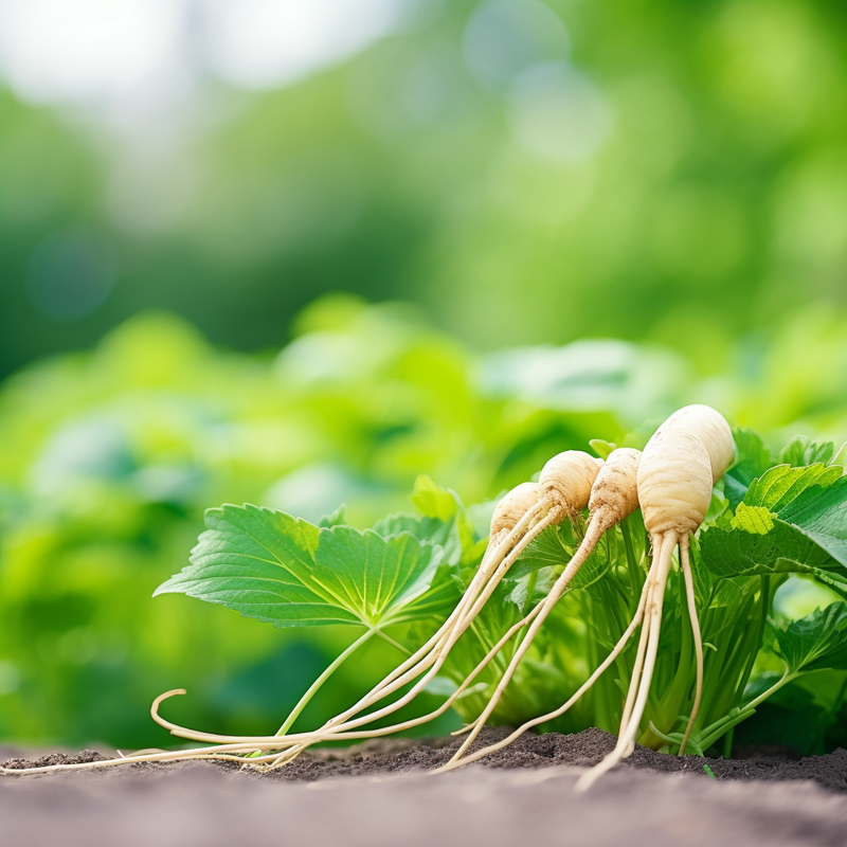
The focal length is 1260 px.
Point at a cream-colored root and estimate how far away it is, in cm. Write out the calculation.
Location: (391, 687)
Opposite edges: (184, 738), (556, 519)
Apparent size = sqrt((556 - 184)**2 + (738 - 519)**2) = 432 px
True size ~ 15.9 cm
Depth = focal length * true size / apparent size = 1260 * 15.9 / 432 = 46.4 cm
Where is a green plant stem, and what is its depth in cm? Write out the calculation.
Location: (324, 679)
Opposite edges: (276, 734), (371, 629)
Apparent size = sqrt((371 - 276)**2 + (734 - 629)**2) = 142 px
True size ~ 5.4 cm
Depth = focal length * true size / apparent size = 1260 * 5.4 / 142 = 47.9 cm
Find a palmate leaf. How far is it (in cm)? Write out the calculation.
Location: (308, 571)
Opposite edges: (192, 558), (439, 590)
Apparent size = sqrt((439 - 192)**2 + (590 - 558)**2) = 249 px
True size ~ 9.6 cm
Depth = focal length * true size / apparent size = 1260 * 9.6 / 249 = 48.6 cm
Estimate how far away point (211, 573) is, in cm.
48.1
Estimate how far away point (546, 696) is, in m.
0.548
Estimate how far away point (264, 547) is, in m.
0.484
